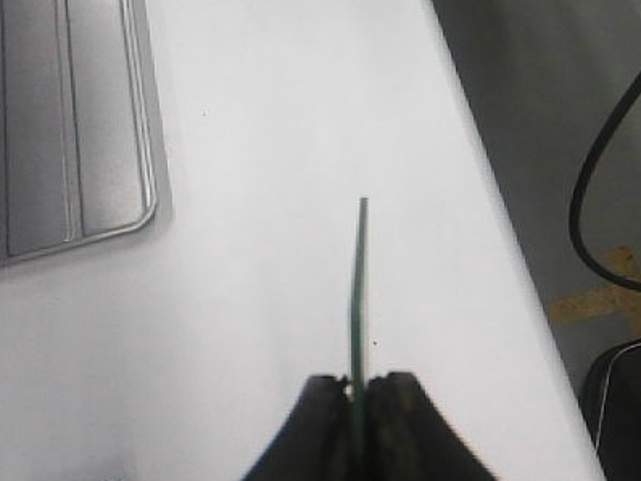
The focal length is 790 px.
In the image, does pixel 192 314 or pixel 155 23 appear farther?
pixel 155 23

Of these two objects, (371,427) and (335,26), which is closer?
(371,427)

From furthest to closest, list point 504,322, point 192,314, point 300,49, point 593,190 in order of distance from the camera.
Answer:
point 593,190 → point 300,49 → point 192,314 → point 504,322

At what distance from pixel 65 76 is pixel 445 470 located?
1.523ft

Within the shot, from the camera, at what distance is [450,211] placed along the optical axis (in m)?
0.414

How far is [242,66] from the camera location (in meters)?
0.481

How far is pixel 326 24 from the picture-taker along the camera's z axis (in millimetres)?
483

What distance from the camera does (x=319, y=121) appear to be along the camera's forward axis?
45.4 cm

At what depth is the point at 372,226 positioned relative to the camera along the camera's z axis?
0.419m

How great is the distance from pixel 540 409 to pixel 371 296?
9.9cm

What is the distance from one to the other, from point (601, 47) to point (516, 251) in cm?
106.1

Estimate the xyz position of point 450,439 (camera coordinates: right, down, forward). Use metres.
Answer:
(0.016, 0.024, 0.096)

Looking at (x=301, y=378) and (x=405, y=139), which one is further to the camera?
(x=405, y=139)

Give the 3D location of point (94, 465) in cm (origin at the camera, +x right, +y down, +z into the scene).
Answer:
(-11.1, 11.1, 39.4)

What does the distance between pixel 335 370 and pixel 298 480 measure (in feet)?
1.003

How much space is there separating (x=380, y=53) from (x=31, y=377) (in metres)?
0.264

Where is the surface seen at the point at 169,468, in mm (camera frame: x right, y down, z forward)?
(-73, 111, 386)

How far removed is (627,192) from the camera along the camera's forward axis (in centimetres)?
121.2

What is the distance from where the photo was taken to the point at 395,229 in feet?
1.365

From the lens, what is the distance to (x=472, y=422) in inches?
14.42

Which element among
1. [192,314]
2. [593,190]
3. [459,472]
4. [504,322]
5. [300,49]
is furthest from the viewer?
[593,190]

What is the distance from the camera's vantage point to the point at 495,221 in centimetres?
40.6

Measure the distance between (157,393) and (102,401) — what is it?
1.13 inches
